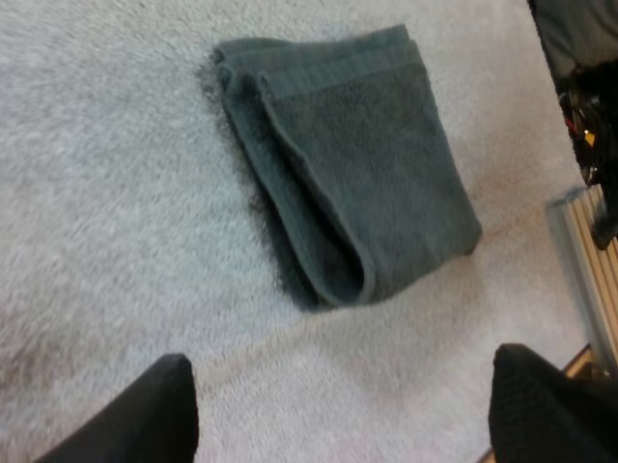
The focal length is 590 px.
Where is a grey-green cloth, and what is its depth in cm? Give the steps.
Position in the image: (335, 122)
Opposite edges: (309, 44), (396, 291)
Size in pixels = sqrt((396 - 309)^2 + (291 - 44)^2) = 262 px
Real size ≈ 15.0 cm
Depth = focal length * real size / size in pixels = 590 * 15.0 / 262 = 33.8 cm
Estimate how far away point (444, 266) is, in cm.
39.1
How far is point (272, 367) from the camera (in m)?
0.284
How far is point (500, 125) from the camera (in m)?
0.476
